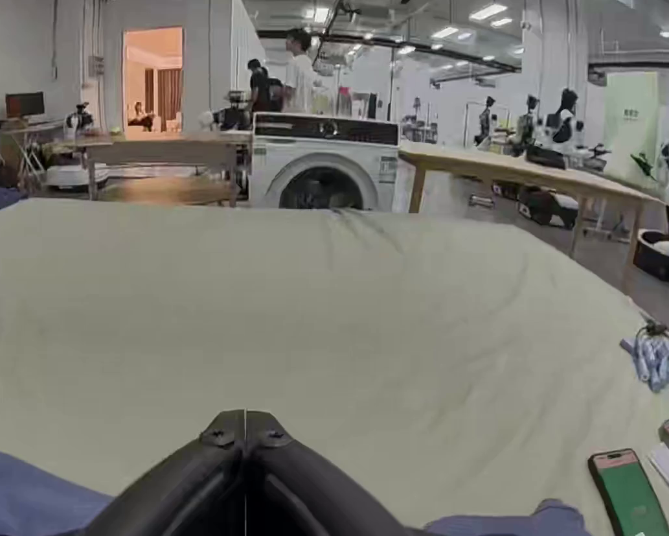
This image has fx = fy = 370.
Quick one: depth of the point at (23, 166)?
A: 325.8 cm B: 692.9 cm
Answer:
A
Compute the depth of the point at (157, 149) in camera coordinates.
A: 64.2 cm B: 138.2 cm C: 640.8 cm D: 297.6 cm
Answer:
B
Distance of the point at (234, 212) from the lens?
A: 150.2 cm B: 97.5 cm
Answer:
B
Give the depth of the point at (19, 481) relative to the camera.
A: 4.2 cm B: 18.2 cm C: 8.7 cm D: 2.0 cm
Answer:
B
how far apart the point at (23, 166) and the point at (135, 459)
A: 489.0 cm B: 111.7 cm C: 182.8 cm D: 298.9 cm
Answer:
A
